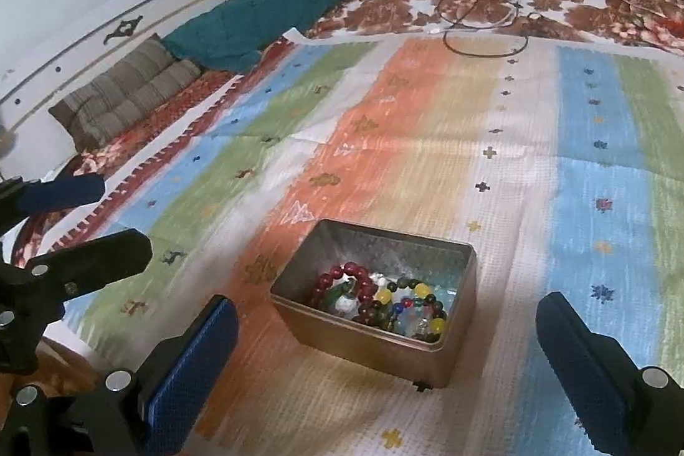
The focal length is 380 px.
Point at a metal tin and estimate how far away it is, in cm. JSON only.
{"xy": [441, 263], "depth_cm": 31.6}
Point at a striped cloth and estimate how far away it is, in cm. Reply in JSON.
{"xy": [679, 195], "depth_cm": 36.3}
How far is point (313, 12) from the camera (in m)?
0.988
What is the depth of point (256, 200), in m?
0.472
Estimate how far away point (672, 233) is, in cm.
33.2
